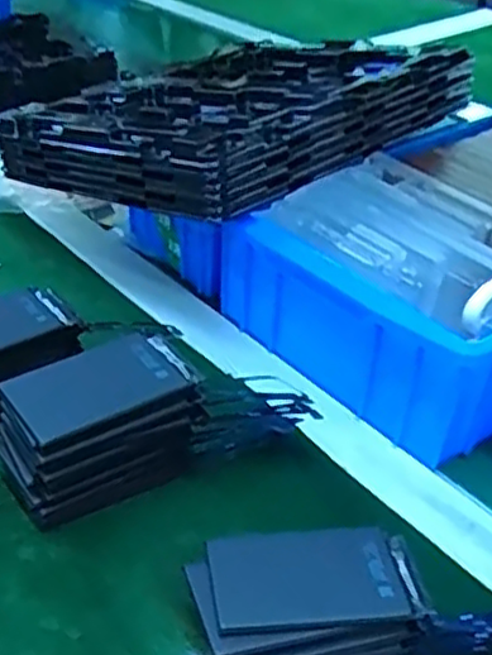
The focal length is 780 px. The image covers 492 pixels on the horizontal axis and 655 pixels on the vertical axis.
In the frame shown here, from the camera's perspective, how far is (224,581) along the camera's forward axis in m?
0.310

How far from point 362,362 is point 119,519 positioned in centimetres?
16.0

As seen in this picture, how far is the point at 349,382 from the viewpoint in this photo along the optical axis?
461 millimetres

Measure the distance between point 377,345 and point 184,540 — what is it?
14.8 centimetres

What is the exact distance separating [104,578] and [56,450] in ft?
0.226

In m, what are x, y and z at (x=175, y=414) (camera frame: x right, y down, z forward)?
(-0.033, 0.041, 0.365)

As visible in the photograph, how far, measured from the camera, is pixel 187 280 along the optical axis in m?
0.589

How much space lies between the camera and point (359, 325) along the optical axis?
0.438 metres

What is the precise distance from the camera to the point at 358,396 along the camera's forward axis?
0.458 m

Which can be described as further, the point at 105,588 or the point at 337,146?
the point at 337,146

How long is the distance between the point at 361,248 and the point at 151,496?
0.196 meters

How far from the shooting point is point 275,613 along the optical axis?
0.301 m

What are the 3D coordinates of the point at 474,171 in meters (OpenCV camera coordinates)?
(0.168, -0.111, 0.646)

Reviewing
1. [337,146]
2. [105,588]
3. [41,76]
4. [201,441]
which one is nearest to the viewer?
[105,588]

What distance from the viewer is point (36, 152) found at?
1.859ft

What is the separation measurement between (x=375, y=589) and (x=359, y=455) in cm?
12.0

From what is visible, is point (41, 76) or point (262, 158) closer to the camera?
point (262, 158)

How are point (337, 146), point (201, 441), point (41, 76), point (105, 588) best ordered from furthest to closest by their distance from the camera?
point (41, 76), point (337, 146), point (201, 441), point (105, 588)

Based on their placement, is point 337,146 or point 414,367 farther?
point 337,146

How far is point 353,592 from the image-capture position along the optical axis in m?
0.310

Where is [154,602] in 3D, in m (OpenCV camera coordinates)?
(-0.041, 0.126, 0.342)

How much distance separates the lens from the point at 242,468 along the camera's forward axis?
0.417 meters

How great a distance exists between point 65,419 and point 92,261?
29.7cm
